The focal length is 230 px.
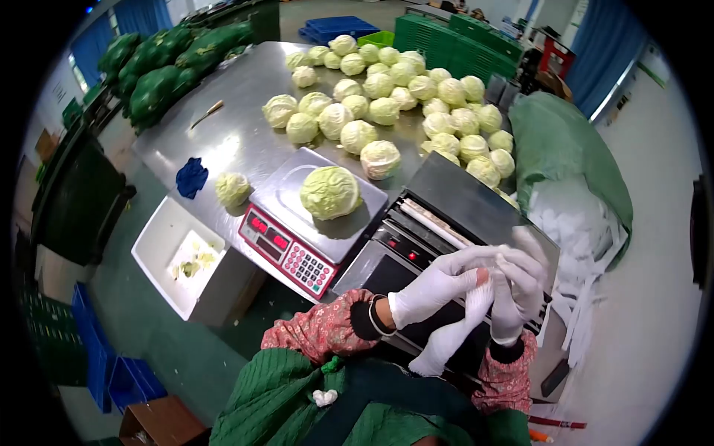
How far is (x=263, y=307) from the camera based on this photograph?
4.105ft

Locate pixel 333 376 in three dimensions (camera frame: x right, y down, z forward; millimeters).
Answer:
(-38, 193, 261)

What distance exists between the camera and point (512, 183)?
0.76 m

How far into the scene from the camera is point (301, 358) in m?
0.27

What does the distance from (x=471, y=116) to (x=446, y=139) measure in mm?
197

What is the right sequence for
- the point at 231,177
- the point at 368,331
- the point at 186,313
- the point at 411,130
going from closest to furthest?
the point at 368,331 < the point at 231,177 < the point at 186,313 < the point at 411,130

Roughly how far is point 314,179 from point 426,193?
249mm

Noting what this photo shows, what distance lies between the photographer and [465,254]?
0.25 m

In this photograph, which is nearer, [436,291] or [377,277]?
[436,291]

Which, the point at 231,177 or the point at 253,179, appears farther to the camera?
the point at 253,179

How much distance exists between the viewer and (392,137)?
85.2 cm

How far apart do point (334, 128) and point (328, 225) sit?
14.89 inches

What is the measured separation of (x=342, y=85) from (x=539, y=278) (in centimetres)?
91.0

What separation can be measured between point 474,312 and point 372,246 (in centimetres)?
30.7

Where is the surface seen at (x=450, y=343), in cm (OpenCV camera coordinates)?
(11.4, 14.1, 25.0)

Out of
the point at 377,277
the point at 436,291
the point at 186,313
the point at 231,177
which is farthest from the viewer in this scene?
the point at 186,313

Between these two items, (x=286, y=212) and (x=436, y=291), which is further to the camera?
(x=286, y=212)

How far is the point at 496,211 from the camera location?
0.52 meters

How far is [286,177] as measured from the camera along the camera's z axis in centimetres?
57.2

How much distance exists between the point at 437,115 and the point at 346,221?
544mm

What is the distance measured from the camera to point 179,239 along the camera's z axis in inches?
43.51

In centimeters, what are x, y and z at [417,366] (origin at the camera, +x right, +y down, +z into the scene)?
(9.5, 22.7, 32.9)

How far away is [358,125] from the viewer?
2.166ft
